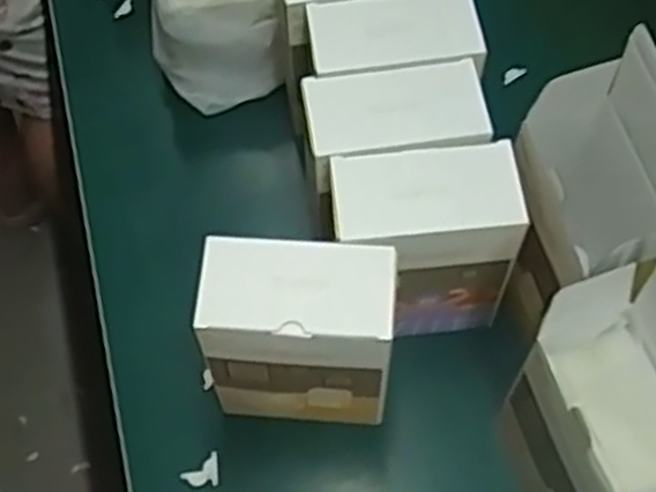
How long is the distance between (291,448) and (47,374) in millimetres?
907

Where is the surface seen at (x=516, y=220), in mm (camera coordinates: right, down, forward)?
(118, -16, 573)

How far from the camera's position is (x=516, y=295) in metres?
0.688

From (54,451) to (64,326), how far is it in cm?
20.7

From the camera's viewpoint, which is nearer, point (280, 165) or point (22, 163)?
point (280, 165)

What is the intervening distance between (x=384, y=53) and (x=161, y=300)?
0.292 meters

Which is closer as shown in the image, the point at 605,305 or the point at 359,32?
the point at 605,305

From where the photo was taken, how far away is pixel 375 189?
23.21 inches

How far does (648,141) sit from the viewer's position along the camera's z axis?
1.832 feet

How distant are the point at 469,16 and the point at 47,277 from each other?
108.6 cm

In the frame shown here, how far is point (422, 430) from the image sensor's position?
67.0 centimetres

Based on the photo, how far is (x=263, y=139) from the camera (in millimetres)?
804

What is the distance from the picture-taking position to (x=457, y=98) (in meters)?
0.617

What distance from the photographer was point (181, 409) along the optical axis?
695mm

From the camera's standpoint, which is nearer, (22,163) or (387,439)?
(387,439)

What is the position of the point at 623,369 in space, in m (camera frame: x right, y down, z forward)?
(0.172, 0.072, 0.538)

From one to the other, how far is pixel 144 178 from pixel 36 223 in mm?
837

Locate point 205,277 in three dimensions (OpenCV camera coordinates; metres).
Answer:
(-0.076, 0.020, 0.557)

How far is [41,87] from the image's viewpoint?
1115 millimetres

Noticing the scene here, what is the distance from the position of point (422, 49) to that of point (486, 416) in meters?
0.268

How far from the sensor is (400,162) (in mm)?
598

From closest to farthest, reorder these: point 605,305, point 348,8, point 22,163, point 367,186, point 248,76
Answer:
point 605,305 < point 367,186 < point 348,8 < point 248,76 < point 22,163

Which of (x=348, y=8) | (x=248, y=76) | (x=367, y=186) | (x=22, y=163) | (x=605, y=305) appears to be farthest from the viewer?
(x=22, y=163)
